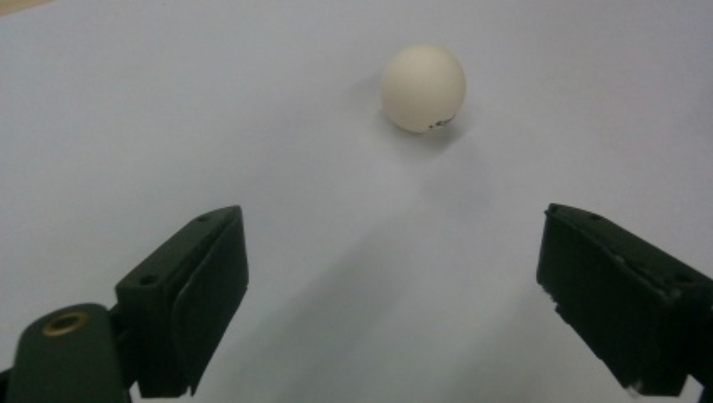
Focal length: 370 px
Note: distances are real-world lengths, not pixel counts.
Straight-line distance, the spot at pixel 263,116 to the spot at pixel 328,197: 5.8 cm.
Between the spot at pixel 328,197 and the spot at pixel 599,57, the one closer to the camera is the spot at pixel 328,197.
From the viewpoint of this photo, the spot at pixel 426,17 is 23.4 cm away.
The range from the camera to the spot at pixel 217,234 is 8.4 cm.
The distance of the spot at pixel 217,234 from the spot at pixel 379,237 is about 8.5 cm.
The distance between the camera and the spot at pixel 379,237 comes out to 15.7 cm.
